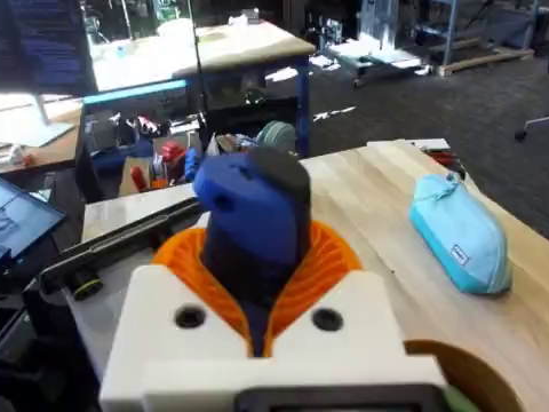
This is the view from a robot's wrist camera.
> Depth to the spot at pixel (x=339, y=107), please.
325.3 cm, roughly.
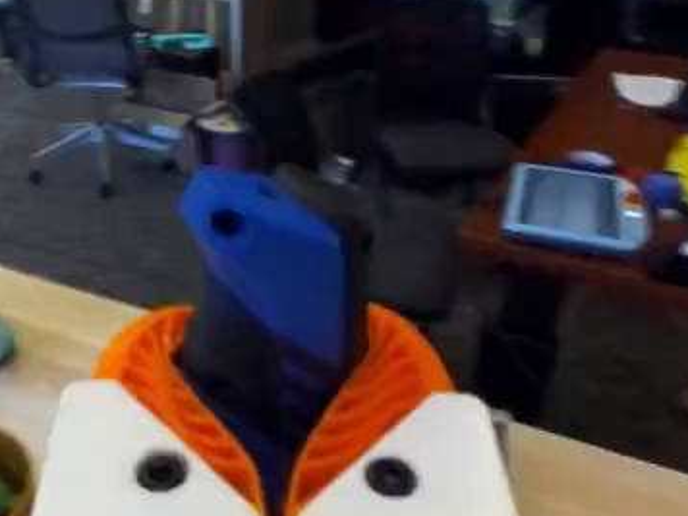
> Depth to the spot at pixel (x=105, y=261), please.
244.0 cm, roughly.
